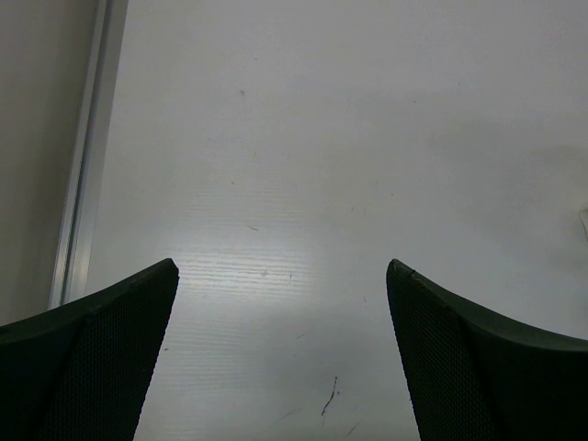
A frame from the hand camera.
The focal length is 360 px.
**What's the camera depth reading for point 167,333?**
Approximately 15 inches

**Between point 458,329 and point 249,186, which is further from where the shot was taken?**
Point 249,186

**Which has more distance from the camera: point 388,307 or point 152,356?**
Point 388,307

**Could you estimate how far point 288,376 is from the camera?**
Approximately 15 inches

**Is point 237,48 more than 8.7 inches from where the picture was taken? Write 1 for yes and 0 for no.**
1

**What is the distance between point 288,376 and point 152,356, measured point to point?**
Approximately 11 inches

